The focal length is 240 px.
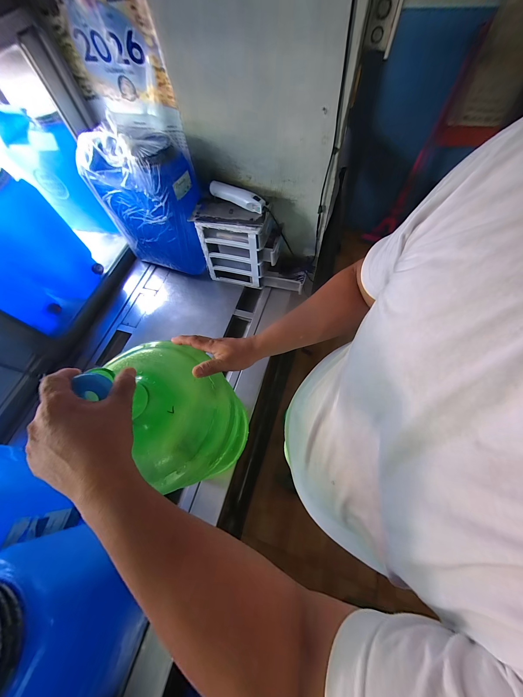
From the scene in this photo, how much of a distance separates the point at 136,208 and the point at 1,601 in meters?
0.868

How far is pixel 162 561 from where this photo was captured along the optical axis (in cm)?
18.4

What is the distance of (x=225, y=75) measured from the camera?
1.774ft

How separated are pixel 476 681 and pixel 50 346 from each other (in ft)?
3.761

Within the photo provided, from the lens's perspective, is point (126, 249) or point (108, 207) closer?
point (108, 207)

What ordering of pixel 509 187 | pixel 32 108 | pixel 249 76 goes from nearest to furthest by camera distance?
pixel 509 187
pixel 249 76
pixel 32 108

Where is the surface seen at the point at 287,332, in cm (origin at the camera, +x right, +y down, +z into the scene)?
(4.4, -2.8, 41.4)

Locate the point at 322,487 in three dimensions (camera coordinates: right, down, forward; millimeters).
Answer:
(78, 178, 313)

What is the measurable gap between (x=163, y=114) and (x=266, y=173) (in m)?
0.328

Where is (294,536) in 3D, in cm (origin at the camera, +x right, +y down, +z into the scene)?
(15.4, 88.1, 114.4)

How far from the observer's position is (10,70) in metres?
0.768

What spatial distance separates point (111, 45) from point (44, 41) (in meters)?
0.171

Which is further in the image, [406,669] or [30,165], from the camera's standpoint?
[30,165]

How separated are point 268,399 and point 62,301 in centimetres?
105.3

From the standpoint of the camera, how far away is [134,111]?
718mm

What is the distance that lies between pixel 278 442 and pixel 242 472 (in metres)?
0.253

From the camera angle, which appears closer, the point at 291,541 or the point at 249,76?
the point at 249,76

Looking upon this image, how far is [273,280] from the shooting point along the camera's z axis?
3.010 feet

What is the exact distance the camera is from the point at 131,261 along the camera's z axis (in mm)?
1069

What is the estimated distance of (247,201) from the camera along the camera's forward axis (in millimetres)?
746

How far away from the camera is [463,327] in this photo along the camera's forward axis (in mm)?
170

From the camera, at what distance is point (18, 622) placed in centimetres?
26.2

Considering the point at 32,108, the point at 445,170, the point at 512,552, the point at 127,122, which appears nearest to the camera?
the point at 512,552
